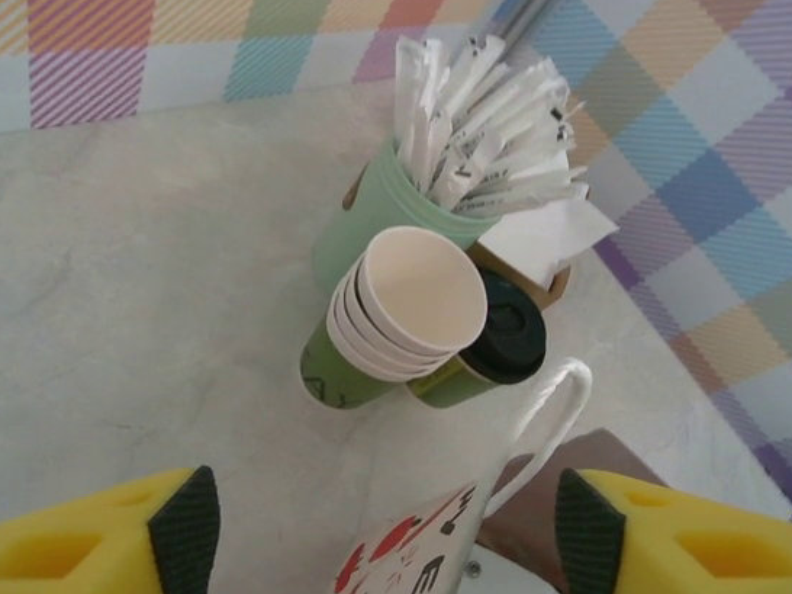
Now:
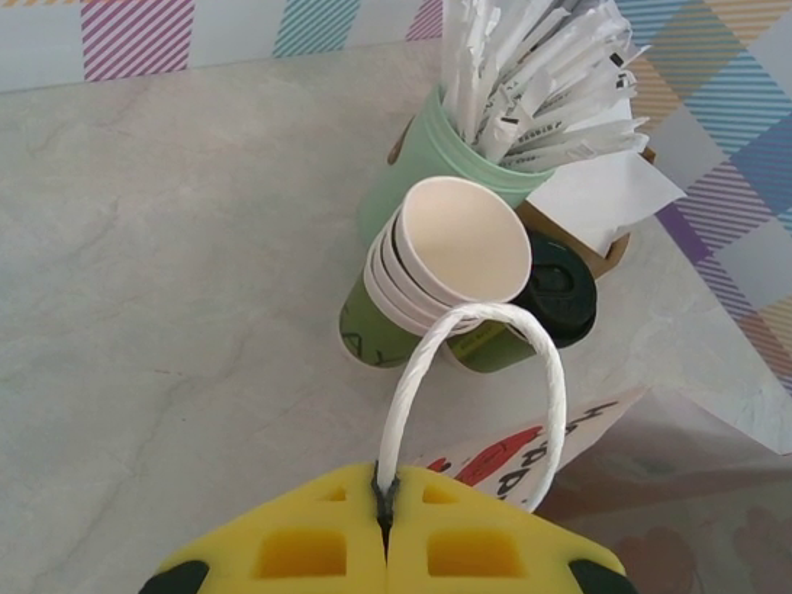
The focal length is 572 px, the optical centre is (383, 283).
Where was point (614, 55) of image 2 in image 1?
[554, 110]
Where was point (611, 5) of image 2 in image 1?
[549, 63]
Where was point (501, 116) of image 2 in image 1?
[455, 170]
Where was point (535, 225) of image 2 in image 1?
[484, 263]
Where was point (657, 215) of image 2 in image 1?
[593, 247]
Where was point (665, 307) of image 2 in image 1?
[604, 333]
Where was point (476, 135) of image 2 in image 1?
[430, 185]
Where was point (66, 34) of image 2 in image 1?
[12, 83]
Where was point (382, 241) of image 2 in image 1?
[344, 289]
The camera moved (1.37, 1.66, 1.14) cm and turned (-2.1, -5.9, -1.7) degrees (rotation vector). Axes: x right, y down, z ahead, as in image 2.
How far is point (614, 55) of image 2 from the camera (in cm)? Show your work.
Same point in image 1: (554, 110)
Lens distortion: small
Without the rotation = (554, 110) rotated by (2.1, 5.9, 1.7) degrees = (629, 86)
Shift in y = 86 − 55 = 31 px
Pixels from centre = 86 − 283 = -197 px
Depth = (focal length × move down − pixels from centre × move ahead) / shift = (572 × 1.66 − (-197) × 1.14) / 31 = (949.52 − (-224.58)) / 31 = 1174.1 / 31 = 37.9 cm
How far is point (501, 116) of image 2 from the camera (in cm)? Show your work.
Same point in image 1: (455, 170)
Lens distortion: small
Without the rotation = (455, 170) rotated by (2.1, 5.9, 1.7) degrees = (520, 149)
Shift in y = 149 − 116 = 33 px
Pixels from centre = 149 − 283 = -134 px
Depth = (focal length × move down − pixels from centre × move ahead) / shift = (572 × 1.66 − (-134) × 1.14) / 33 = (949.52 − (-152.76)) / 33 = 1102.28 / 33 = 33.4 cm
